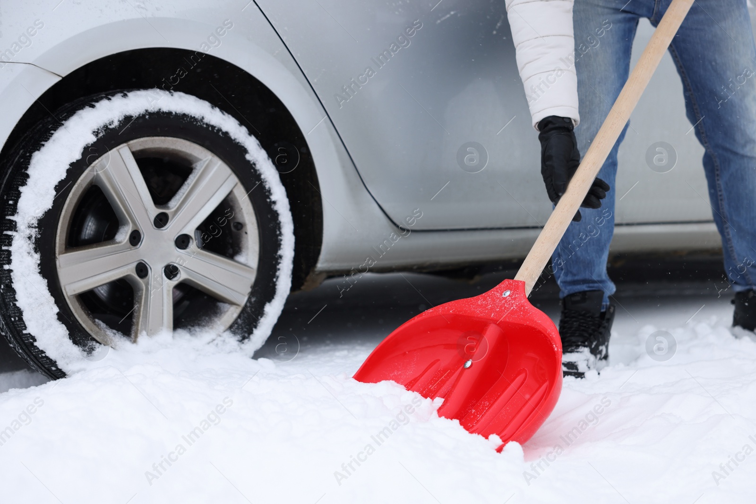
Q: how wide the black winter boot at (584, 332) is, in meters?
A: Approximately 0.11 metres
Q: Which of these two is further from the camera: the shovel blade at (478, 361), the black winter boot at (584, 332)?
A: The black winter boot
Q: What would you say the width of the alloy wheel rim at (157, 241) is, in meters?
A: Approximately 0.41 metres
